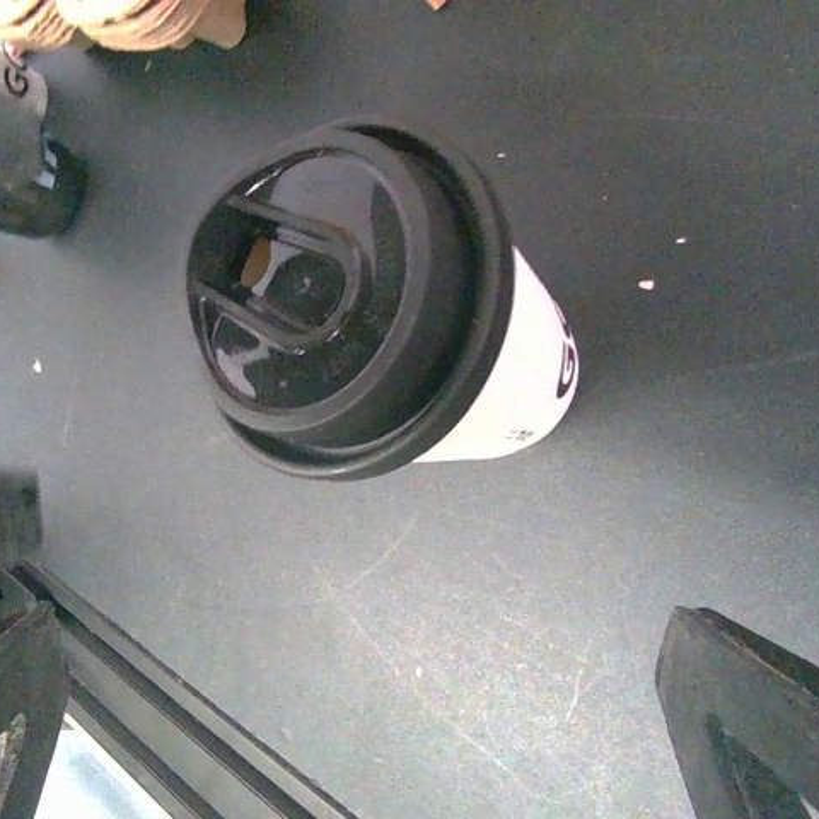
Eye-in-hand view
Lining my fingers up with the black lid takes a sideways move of 0.2 inches to the left.
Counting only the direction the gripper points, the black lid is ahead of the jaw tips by 3.0 inches.
